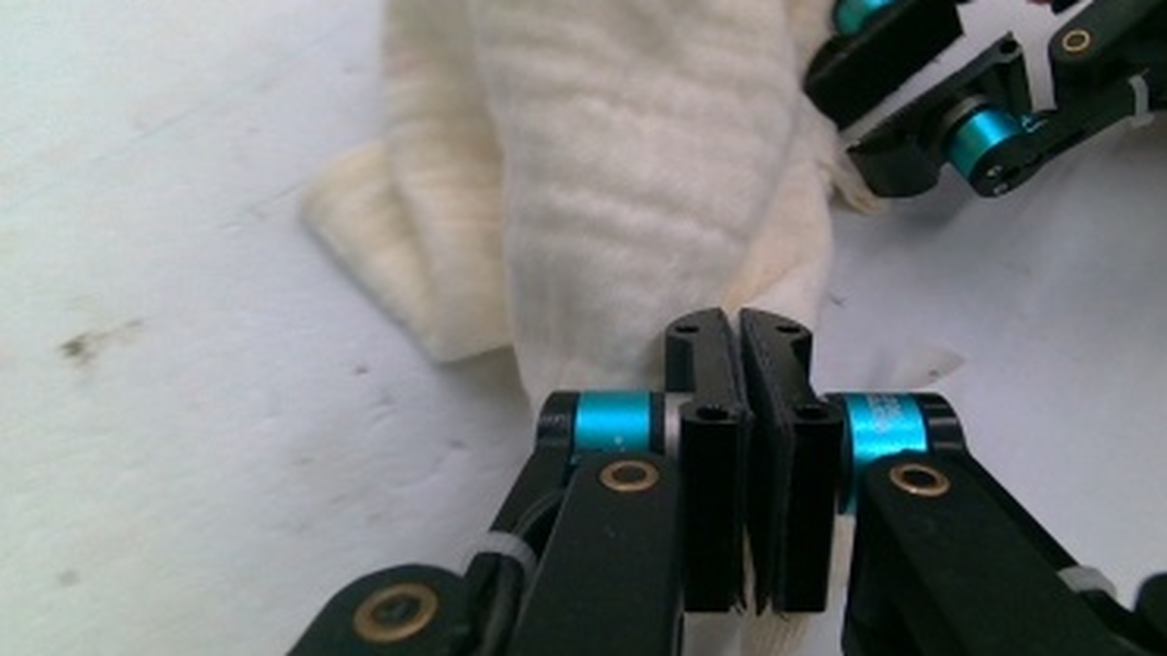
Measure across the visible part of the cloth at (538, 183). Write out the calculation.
Real span: about 12.6 cm
Edges: (315, 183), (851, 183)
Span in the image = 851 - 315 = 536 px
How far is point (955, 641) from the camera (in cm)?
5.2
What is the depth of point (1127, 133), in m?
0.20
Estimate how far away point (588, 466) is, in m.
0.07
